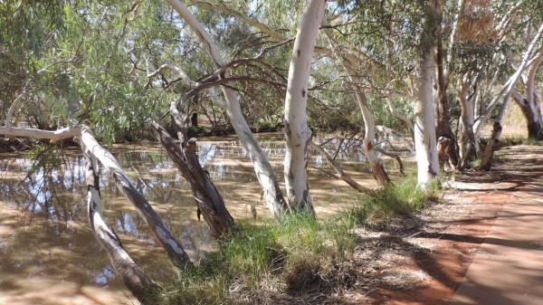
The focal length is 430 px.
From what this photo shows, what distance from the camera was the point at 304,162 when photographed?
4.99 m

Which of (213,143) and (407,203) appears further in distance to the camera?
(213,143)

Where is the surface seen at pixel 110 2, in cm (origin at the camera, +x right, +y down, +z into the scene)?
(-270, -253, 728)

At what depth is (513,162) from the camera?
35.6 ft

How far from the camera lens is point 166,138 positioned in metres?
4.84

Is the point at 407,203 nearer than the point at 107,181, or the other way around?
the point at 407,203

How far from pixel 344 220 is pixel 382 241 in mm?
632

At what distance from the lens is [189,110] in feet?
18.8

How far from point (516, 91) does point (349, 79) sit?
1029 centimetres

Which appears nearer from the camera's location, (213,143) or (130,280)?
(130,280)

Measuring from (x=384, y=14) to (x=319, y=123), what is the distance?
382 cm

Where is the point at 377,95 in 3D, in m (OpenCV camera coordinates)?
(2.18, -1.17, 8.89)

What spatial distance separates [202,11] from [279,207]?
326 inches

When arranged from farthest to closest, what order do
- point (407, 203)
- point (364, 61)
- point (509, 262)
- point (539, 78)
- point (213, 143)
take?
point (213, 143)
point (539, 78)
point (364, 61)
point (407, 203)
point (509, 262)

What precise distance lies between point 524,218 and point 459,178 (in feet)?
11.2

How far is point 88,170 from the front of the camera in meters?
5.31

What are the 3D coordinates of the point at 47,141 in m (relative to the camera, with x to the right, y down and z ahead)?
(-4.19, -0.20, 8.10)

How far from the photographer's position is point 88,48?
23.2ft

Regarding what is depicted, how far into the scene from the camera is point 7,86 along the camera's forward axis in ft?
22.0

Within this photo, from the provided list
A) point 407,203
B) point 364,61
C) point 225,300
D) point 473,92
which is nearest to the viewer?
point 225,300

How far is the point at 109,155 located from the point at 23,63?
2.16 metres

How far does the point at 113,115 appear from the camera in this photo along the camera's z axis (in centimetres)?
504

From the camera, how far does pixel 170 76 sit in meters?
11.2
